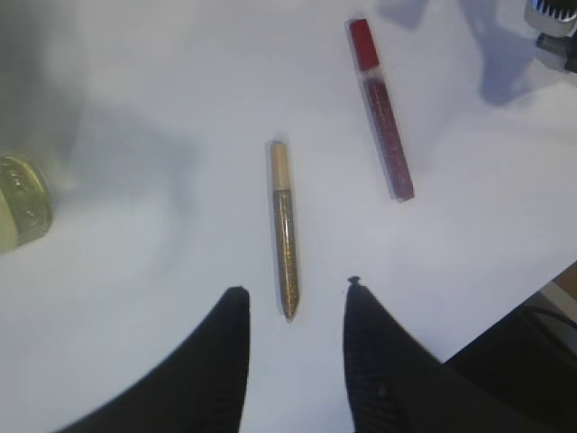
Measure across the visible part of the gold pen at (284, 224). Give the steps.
Actual size ≈ 12.9 cm
Opposite edges: (278, 141), (292, 320)
Size in the image = sqrt((292 - 278)^2 + (320 - 141)^2) = 180 px
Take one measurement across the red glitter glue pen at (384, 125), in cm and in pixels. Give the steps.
Actual size ≈ 12.9 cm
Opposite edges: (356, 20), (404, 199)
Size in the image = sqrt((404 - 356)^2 + (199 - 20)^2) = 185 px
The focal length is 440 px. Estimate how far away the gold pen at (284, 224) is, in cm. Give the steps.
Depth = focal length * actual size / size in the image = 440 * 12.9 / 180 = 31.5 cm
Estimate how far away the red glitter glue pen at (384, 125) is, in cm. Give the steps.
Depth = focal length * actual size / size in the image = 440 * 12.9 / 185 = 30.7 cm
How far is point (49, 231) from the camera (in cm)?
31.2
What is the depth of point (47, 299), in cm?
31.8
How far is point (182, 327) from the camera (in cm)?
32.9
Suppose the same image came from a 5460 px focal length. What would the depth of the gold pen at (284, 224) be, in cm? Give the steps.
Depth = focal length * actual size / size in the image = 5460 * 12.9 / 180 = 391.3 cm
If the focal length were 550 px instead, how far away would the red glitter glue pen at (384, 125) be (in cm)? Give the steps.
Depth = focal length * actual size / size in the image = 550 * 12.9 / 185 = 38.4 cm
